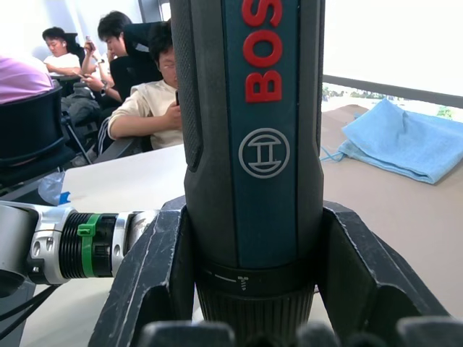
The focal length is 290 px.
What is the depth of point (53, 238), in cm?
23.3
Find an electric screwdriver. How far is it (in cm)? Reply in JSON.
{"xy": [249, 144], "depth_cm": 6.4}
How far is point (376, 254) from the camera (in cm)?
6.1
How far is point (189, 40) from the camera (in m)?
0.06
